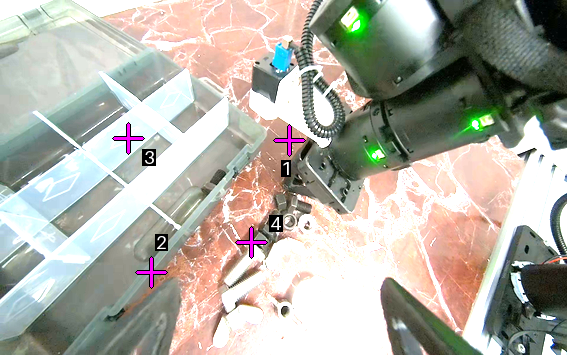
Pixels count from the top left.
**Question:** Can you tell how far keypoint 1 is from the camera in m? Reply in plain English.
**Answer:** Approximately 0.321 m.

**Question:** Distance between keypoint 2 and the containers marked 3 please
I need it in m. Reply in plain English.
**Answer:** Approximately 0.154 m.

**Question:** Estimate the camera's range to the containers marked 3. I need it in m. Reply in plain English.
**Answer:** It's 0.241 m away.

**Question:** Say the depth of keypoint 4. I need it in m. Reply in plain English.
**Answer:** Approximately 0.235 m.

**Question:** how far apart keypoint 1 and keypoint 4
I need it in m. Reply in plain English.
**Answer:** That's roughly 0.160 m.

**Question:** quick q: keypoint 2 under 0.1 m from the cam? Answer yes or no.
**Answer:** no

